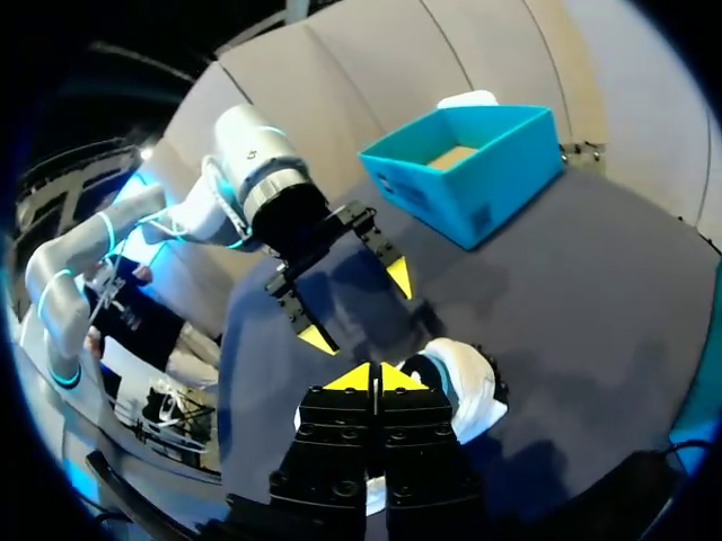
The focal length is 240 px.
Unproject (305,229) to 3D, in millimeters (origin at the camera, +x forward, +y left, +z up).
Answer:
(222, 71, 47)

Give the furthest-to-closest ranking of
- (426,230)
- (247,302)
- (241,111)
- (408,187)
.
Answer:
(247,302) > (426,230) > (408,187) > (241,111)

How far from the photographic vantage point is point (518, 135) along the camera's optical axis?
26.9 centimetres

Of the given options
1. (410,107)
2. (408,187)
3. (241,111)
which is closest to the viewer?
(241,111)

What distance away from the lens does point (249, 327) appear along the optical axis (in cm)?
55.6

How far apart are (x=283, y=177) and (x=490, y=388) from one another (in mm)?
235

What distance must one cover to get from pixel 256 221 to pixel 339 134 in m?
1.555

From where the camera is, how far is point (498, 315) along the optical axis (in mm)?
266

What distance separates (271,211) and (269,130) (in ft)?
0.524

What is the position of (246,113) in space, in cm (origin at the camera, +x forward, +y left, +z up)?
(24.8, 19.3, 24.2)

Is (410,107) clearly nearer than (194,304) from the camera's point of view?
Yes

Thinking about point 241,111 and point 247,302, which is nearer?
point 241,111

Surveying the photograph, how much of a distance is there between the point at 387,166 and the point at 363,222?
0.800ft

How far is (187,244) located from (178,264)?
0.213 m

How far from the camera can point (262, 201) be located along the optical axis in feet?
0.534

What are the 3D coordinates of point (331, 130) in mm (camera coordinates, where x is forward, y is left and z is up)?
(1362, 311, 993)

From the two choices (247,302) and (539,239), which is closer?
(539,239)

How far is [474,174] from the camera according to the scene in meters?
0.280

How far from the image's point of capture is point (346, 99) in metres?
1.307

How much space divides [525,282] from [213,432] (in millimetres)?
2488

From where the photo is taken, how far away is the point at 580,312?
0.203 metres

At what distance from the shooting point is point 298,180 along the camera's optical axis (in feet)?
0.564

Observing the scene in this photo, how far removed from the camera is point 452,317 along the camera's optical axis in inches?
11.78
